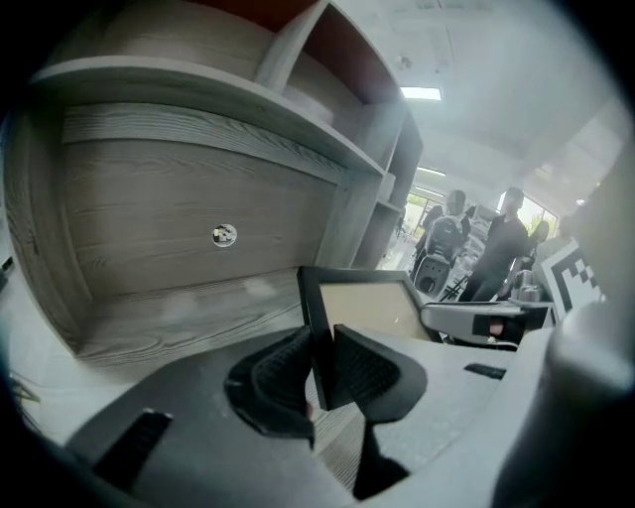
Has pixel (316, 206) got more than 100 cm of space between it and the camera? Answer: No
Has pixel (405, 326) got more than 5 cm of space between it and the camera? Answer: Yes
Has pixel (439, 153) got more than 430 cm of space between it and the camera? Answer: No
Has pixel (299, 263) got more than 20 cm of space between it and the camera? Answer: Yes
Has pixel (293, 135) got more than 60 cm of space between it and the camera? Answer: No
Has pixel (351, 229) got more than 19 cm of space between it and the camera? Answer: Yes
